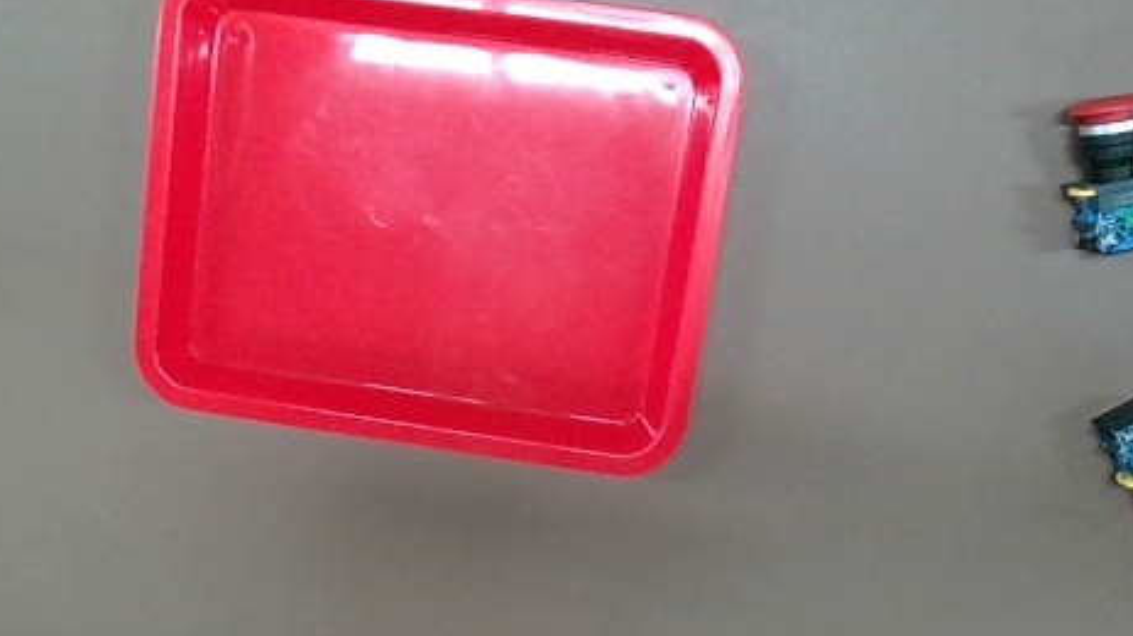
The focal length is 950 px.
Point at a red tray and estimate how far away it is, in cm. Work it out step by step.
Location: (436, 199)
Endpoints: (151, 173), (715, 254)
Apparent size = sqrt((715 - 151)**2 + (254 - 173)**2) = 570 px
Real size ~ 33.1 cm
Depth = focal length * real size / apparent size = 950 * 33.1 / 570 = 55.2 cm
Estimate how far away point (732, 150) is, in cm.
53.0
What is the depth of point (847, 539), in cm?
58.1
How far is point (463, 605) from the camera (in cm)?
61.1
